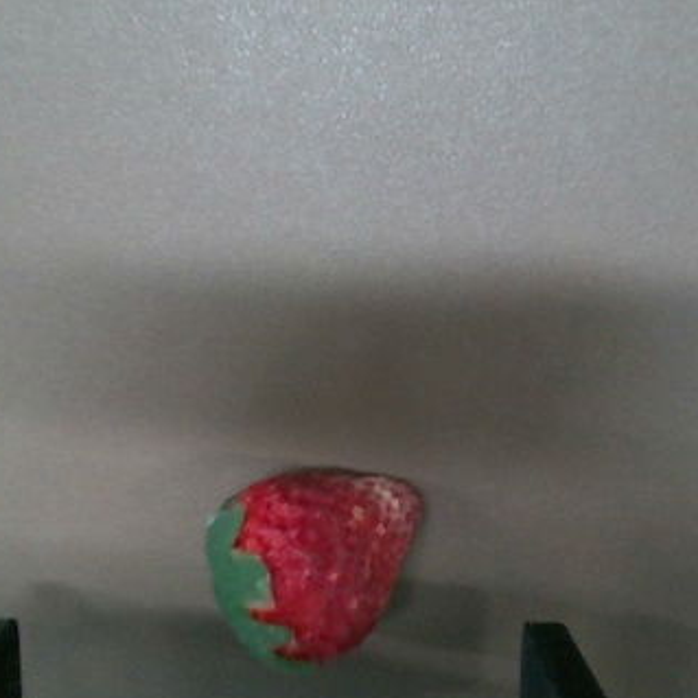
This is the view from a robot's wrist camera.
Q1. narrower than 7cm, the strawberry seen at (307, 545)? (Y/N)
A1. Y

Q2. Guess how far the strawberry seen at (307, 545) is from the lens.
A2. It's 13.3cm away.

